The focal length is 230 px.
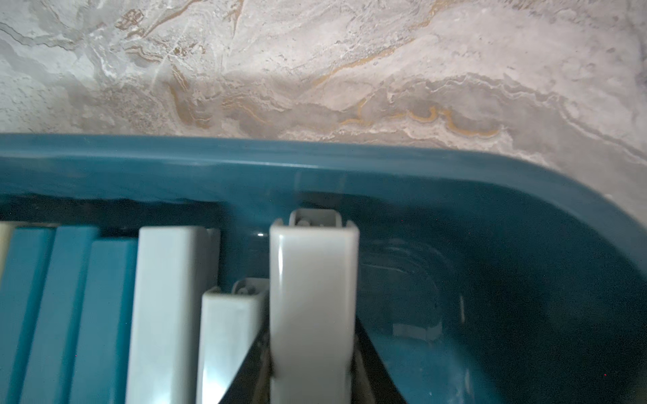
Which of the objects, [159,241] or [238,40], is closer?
[159,241]

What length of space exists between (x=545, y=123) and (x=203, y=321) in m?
0.189

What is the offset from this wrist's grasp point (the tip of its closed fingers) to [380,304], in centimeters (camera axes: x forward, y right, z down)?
(2.2, 3.5, 0.0)

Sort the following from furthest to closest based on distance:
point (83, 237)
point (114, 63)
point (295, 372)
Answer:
point (114, 63) → point (83, 237) → point (295, 372)

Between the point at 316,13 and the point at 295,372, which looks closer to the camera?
the point at 295,372

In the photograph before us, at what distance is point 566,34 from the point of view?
12.5cm

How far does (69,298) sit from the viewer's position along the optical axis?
10.7 centimetres

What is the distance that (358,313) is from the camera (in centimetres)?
11.8

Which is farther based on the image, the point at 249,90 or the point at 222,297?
the point at 249,90

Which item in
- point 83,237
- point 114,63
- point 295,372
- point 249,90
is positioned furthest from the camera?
point 114,63

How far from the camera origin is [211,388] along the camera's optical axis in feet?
0.284

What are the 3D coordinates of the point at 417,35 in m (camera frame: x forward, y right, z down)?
(0.137, 0.064, -0.093)

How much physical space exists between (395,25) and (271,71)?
3.22 inches

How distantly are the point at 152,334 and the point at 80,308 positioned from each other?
0.049m

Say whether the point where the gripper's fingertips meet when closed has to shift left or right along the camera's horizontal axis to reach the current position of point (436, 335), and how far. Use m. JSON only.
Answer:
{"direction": "right", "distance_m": 0.062}

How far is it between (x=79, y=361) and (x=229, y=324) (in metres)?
0.079

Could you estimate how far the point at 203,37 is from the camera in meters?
0.163

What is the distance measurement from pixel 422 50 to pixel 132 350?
20.3 cm

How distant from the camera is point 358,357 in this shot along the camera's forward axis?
72mm

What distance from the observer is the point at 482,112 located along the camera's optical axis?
12.5 centimetres

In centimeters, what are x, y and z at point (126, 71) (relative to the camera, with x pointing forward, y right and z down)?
(16.9, -13.8, -9.0)

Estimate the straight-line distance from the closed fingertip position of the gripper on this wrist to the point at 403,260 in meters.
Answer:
0.057

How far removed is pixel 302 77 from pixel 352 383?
0.148 m

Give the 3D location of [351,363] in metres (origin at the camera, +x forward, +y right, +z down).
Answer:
(0.074, 0.013, 0.050)

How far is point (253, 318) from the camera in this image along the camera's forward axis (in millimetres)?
88

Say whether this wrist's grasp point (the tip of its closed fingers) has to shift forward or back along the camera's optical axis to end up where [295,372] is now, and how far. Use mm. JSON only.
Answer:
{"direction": "back", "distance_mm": 25}

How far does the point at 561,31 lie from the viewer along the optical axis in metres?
0.125
